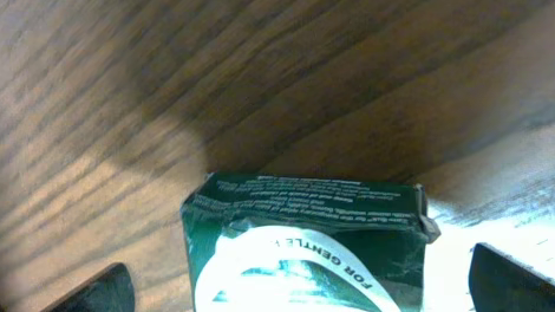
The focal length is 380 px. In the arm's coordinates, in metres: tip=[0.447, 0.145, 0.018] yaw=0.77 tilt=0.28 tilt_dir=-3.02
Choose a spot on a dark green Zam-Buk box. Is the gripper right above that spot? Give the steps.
Dark green Zam-Buk box: pixel (307, 245)
Where the gripper would land: (288, 288)
Offset right in the image ≈ 0.005 m
Offset up in the image ≈ 0.017 m
Image right, in the arm's axes = (cos(yaw), sin(yaw)) = (cos(0.77), sin(0.77)) = (0.718, 0.696)
Image up, in the arm's axes = (-sin(yaw), cos(yaw)) = (-0.696, 0.718)
Move = offset right · image right + offset up · image up = 0.005 · (0.718, 0.696) + 0.017 · (-0.696, 0.718) = (-0.008, 0.016) m
Target = tip + move = (0.447, 0.145) + (-0.008, 0.016) = (0.439, 0.161) m
Length of the move = √((-0.008)² + 0.016²) = 0.018 m
Lined up (within 0.02 m)? 0.018 < 0.02, so yes
